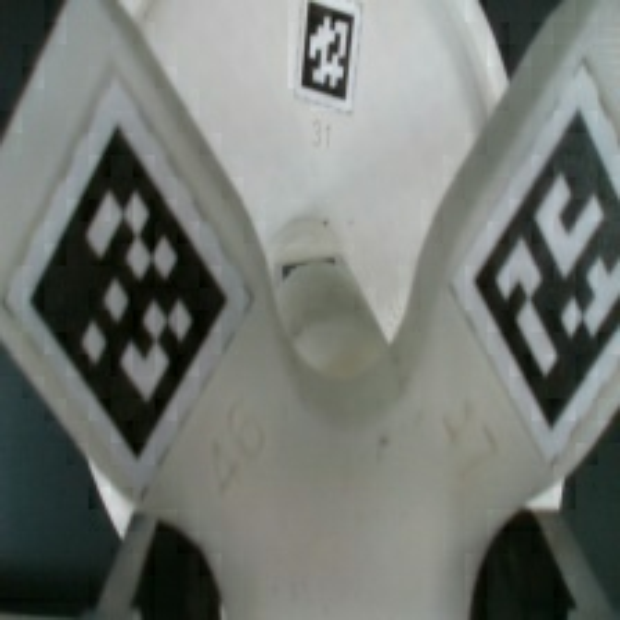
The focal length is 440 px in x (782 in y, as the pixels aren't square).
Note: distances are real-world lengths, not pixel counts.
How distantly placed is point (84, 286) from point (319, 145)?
0.14 metres

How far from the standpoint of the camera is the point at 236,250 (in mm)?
61

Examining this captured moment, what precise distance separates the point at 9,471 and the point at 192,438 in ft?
0.61

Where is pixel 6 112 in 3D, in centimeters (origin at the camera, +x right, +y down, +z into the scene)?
(-12.6, -4.5, 17.9)

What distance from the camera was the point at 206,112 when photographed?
187 mm

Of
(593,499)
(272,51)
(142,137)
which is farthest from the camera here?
(593,499)

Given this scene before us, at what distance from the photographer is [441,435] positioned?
68 millimetres

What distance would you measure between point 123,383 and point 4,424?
17.9 cm

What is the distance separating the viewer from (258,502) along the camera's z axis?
7.1 centimetres

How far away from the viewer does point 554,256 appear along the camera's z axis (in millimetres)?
61

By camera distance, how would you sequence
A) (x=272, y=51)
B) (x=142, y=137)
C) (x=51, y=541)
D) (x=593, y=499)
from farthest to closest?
(x=593, y=499) → (x=51, y=541) → (x=272, y=51) → (x=142, y=137)

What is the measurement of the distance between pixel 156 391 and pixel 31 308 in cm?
1.8

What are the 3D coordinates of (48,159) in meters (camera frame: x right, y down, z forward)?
(-0.034, -0.011, 0.056)

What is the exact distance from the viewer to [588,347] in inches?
2.52

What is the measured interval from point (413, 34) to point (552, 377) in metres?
0.15

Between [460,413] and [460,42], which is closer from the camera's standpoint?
[460,413]

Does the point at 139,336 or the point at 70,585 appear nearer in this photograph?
the point at 139,336

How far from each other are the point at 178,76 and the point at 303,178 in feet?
0.19

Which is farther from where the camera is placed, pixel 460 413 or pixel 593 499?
pixel 593 499

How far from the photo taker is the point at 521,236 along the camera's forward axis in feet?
0.20

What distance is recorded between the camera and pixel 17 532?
0.21 m

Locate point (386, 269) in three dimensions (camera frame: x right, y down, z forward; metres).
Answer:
(0.034, -0.009, 0.206)

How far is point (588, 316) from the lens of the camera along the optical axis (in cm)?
6.3
